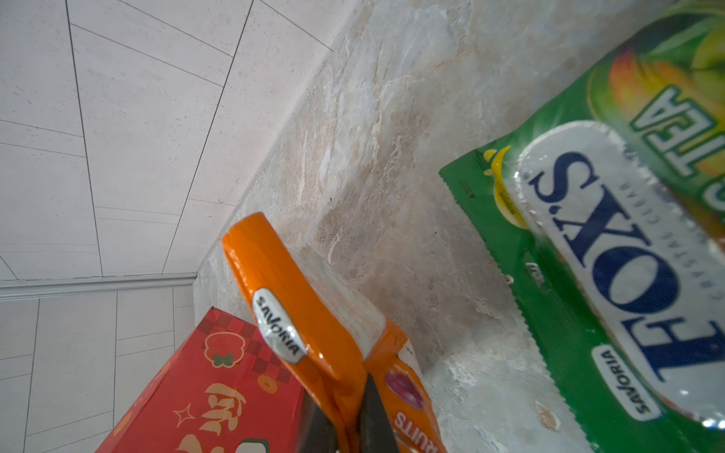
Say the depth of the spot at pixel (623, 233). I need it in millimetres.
Roughly 85 millimetres.
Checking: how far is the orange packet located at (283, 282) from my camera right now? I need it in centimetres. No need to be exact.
Roughly 8 centimetres.
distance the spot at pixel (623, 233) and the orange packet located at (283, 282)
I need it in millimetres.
Roughly 114 millimetres.
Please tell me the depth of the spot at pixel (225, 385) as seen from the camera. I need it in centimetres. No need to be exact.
Roughly 21 centimetres.
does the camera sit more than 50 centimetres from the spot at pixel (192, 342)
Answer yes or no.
No.
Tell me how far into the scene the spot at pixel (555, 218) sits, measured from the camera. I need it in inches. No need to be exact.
Roughly 4 inches.
